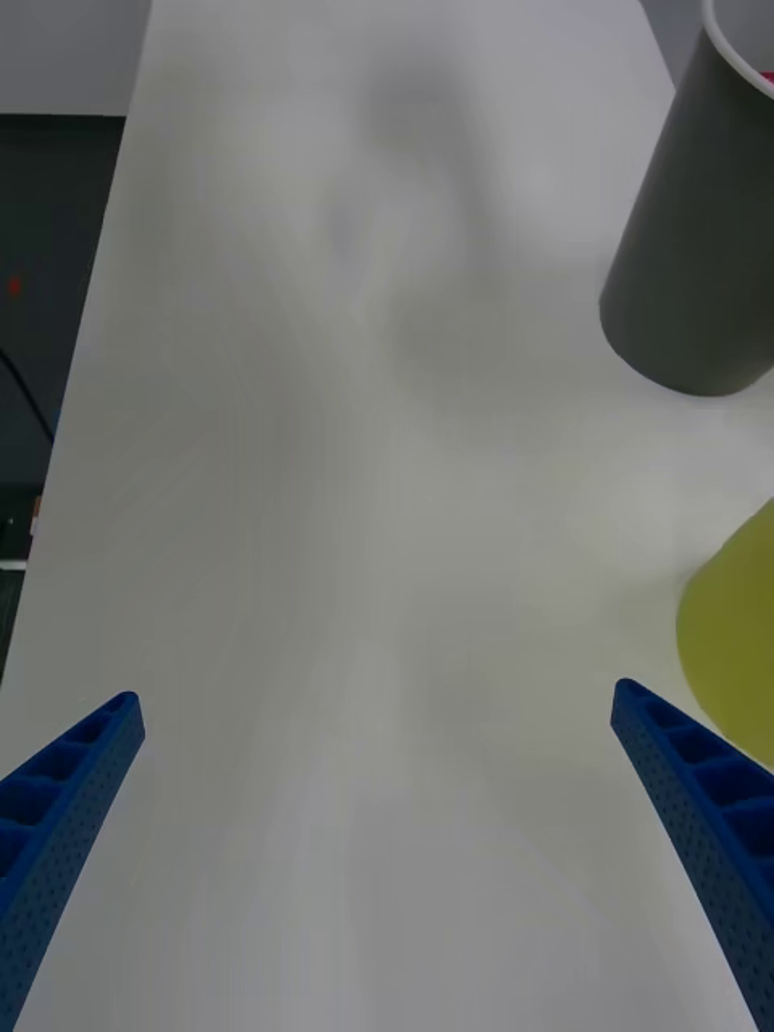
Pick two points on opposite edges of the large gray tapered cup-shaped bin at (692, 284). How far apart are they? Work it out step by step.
True size ~ 22.7 cm
Edge pixels: (686, 70), (686, 392)
Size in the image = 392 - 70 = 322 px
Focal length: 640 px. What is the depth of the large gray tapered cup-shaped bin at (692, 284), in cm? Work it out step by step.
Distance = focal length * true size / size in the image = 640 * 22.7 / 322 = 45.1 cm
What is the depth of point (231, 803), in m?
0.365
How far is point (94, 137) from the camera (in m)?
1.887
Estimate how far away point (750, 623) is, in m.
0.345
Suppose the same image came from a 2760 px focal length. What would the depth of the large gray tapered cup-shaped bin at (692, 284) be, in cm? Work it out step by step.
Distance = focal length * true size / size in the image = 2760 * 22.7 / 322 = 194.6 cm
